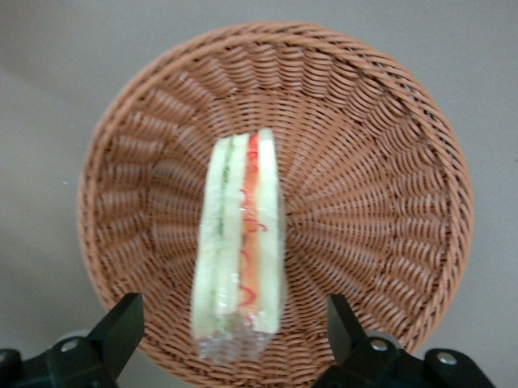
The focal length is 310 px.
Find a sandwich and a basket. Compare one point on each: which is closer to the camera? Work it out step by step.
Sandwich: pixel (240, 242), depth ≈ 18.9 cm
Basket: pixel (380, 203), depth ≈ 26.3 cm
Compare the depths: 18.9 < 26.3
Answer: sandwich
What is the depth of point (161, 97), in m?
0.236
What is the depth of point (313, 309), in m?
0.284
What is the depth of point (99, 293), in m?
0.253
